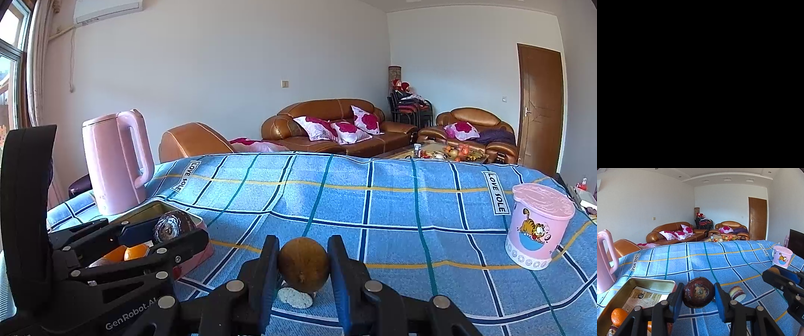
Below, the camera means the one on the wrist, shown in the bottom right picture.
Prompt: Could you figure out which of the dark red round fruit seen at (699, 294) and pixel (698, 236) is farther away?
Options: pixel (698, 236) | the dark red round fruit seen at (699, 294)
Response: pixel (698, 236)

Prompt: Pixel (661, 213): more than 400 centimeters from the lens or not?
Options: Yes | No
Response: No

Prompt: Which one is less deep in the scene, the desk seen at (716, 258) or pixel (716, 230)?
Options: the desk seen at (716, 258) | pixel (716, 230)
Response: the desk seen at (716, 258)

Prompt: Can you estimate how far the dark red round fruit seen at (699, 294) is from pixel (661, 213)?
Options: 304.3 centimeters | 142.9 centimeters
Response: 304.3 centimeters

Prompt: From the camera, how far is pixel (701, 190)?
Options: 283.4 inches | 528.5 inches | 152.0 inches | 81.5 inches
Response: 152.0 inches

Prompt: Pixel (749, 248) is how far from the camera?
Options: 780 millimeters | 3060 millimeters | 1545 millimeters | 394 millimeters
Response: 394 millimeters

